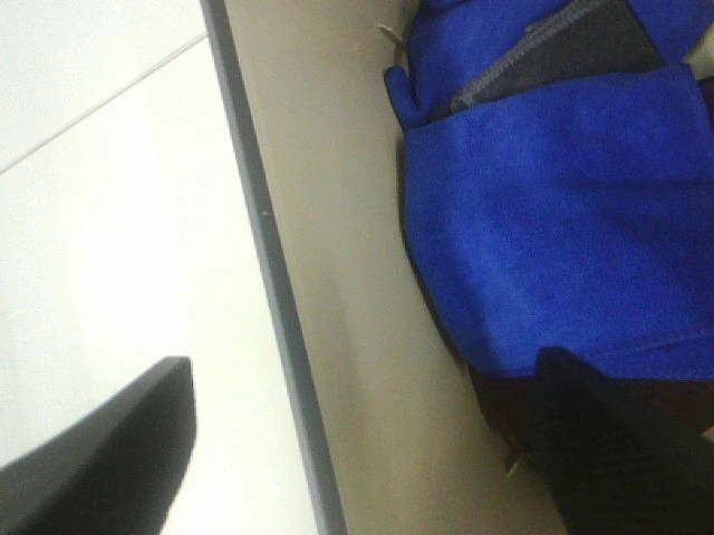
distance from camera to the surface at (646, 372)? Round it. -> 10 inches, roughly.
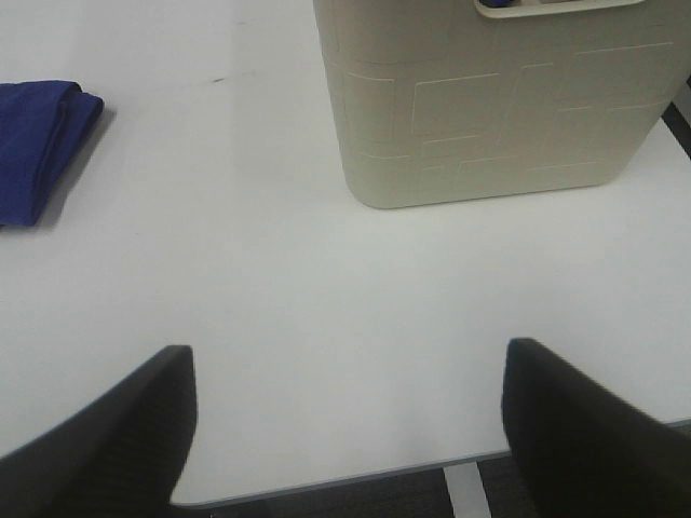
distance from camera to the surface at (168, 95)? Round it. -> 18 inches, roughly.
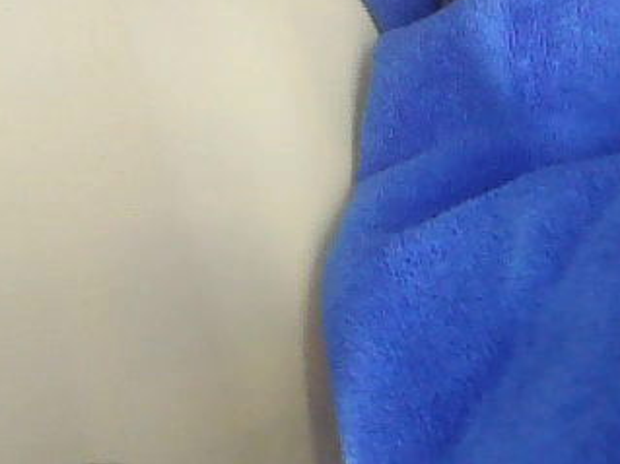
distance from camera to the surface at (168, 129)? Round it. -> 7 inches, roughly.
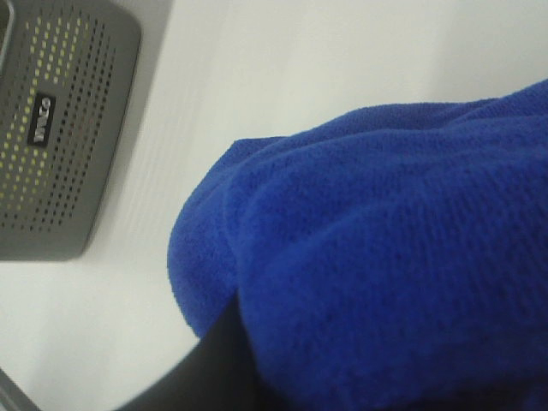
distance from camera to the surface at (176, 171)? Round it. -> 18 inches, roughly.
